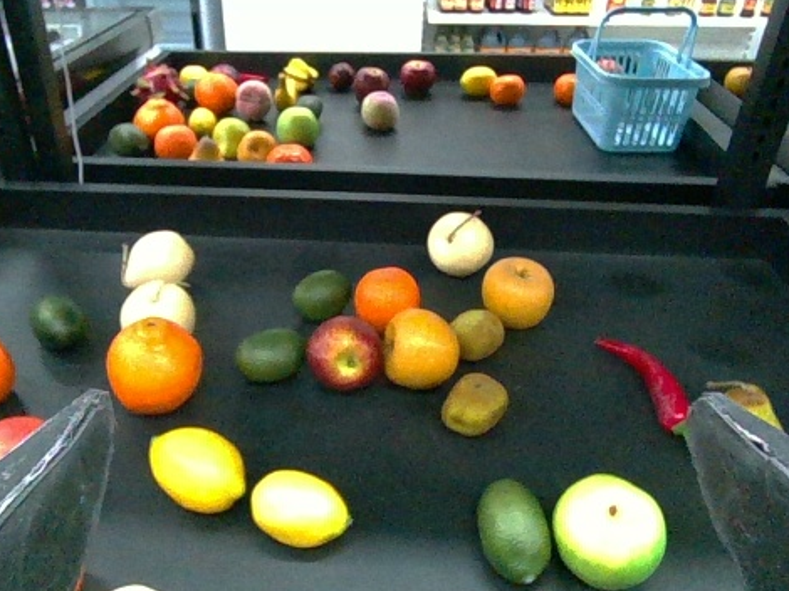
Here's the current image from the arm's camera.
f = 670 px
(1) Suppose a haze effect is added that grows stronger toward the top of the picture; which of the round orange near (x=151, y=358) or the lemon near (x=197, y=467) looks hazier?
Solution: the round orange
(2) To approach the lemon, should a gripper at the image's centre head right or left in the picture?
Solution: left
(3) Measuring in pixels up from the bottom edge of the photo, is the round orange near (x=151, y=358) at a greater height than the lemon?
Solution: yes
(4) Suppose the planner mirrors the frame horizontally. Which side, right or left, holds the round orange near (x=151, y=358)?
Solution: right
